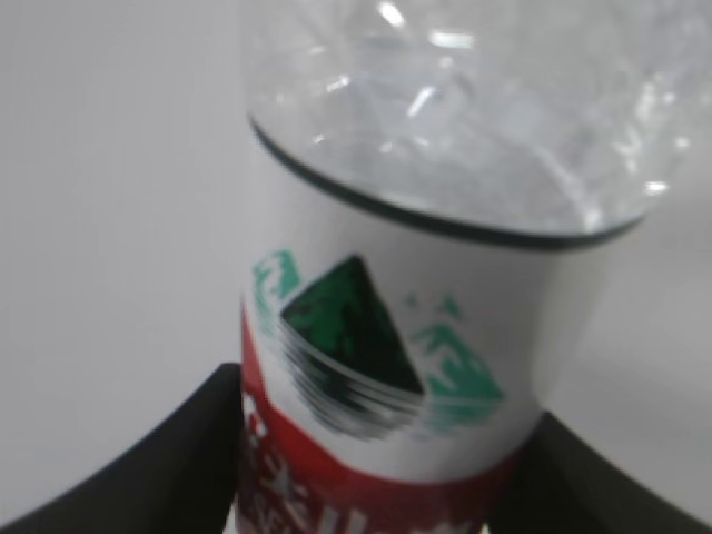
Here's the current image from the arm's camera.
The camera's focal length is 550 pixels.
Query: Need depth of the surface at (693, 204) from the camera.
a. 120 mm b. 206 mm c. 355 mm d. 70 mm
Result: b. 206 mm
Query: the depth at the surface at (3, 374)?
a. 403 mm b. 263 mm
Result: b. 263 mm
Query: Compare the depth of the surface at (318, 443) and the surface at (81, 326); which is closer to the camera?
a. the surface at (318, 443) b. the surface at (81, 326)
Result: a. the surface at (318, 443)
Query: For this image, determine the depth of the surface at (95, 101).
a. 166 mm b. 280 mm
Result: b. 280 mm
